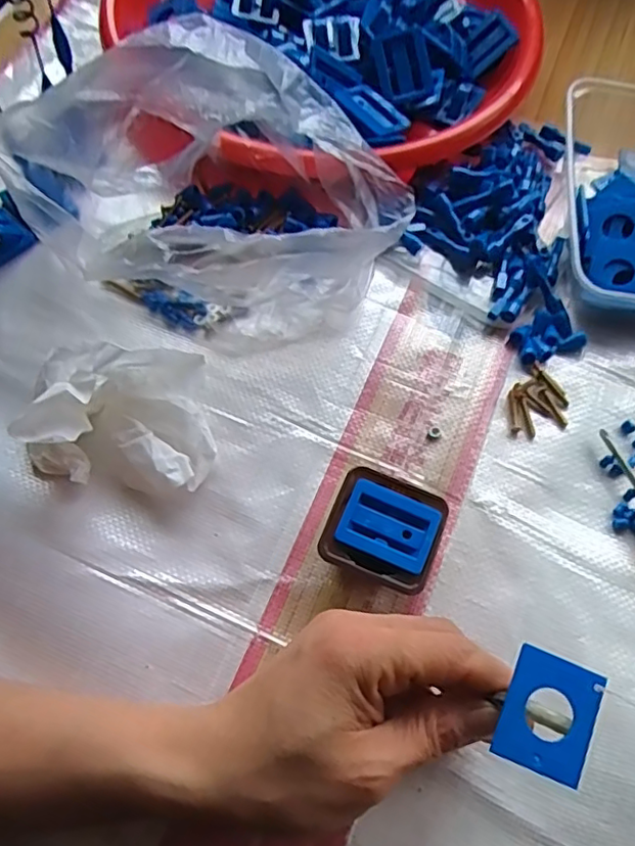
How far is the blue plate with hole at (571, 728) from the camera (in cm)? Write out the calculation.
Edge pixels: (570, 661), (533, 772)
Real size ≈ 4.2 cm
Size in pixels = √((570 - 533)² + (772 - 661)²) = 117 px
Focal length ≈ 620 px
Depth = focal length · real size / size in pixels = 620 · 4.2 / 117 = 22.3 cm
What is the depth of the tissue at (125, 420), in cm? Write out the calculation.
Edge pixels: (8, 430), (211, 432)
Real size ≈ 10.6 cm
Size in pixels = √((211 - 8)² + (432 - 430)²) = 203 px
Depth = focal length · real size / size in pixels = 620 · 10.6 / 203 = 32.4 cm
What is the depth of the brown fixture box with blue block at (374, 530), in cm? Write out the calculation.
Edge pixels: (331, 508), (438, 551)
Real size ≈ 5.8 cm
Size in pixels = √((438 - 331)² + (551 - 508)²) = 115 px
Depth = focal length · real size / size in pixels = 620 · 5.8 / 115 = 31.3 cm
